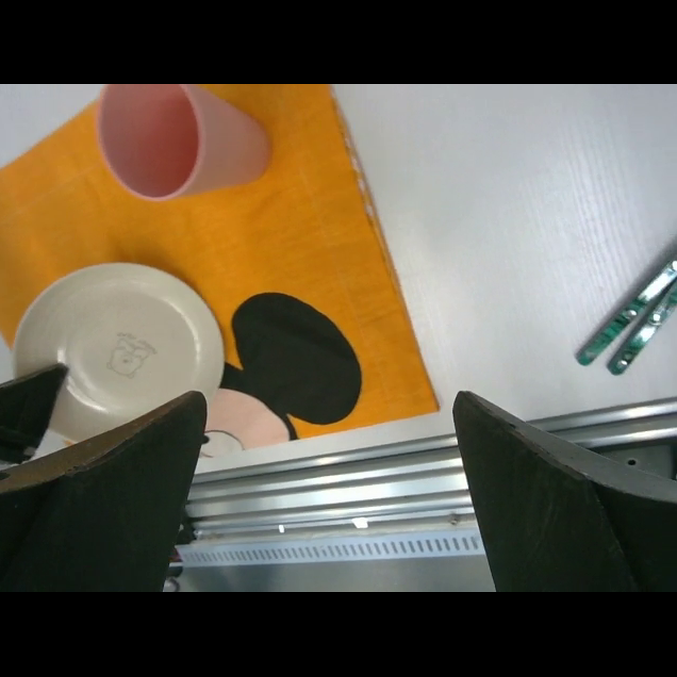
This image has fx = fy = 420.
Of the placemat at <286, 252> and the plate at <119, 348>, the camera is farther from the plate.
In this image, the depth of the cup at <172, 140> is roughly 13.6 inches.
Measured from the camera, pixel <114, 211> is 18.1 inches away.
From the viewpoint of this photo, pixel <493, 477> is 4.4 inches away.
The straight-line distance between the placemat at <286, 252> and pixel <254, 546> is 16.4 inches.
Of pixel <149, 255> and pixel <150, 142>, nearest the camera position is pixel <150, 142>.
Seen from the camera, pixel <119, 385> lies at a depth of 20.1 inches.
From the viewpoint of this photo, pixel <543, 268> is 14.0 inches away.
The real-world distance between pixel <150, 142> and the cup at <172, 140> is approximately 0.9 inches.
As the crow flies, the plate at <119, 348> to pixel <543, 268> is 18.2 inches.
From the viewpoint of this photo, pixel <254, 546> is 22.8 inches away.
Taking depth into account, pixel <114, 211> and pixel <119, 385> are 8.1 inches apart.
